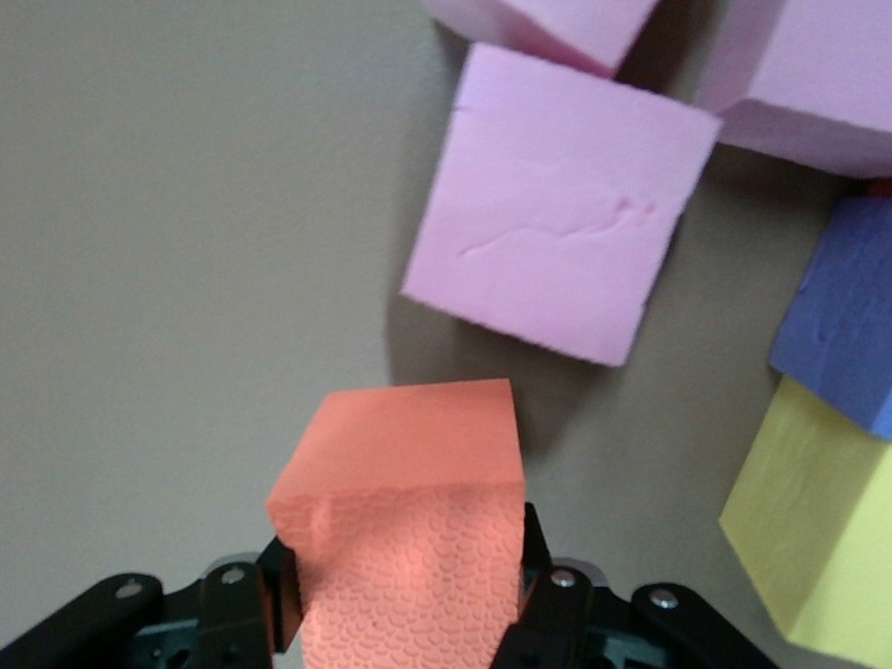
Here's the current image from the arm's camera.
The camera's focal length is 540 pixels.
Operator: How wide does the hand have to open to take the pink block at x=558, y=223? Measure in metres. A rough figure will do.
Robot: 0.06 m or so.
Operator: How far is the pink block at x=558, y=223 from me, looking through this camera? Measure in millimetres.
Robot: Approximately 131 mm.
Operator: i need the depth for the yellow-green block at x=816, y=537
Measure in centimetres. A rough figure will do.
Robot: Its depth is about 15 cm.
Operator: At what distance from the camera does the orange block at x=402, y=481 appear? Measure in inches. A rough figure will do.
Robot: About 5 in from the camera.
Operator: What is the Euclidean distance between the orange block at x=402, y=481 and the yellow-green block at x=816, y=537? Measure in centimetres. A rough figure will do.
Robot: ~12 cm
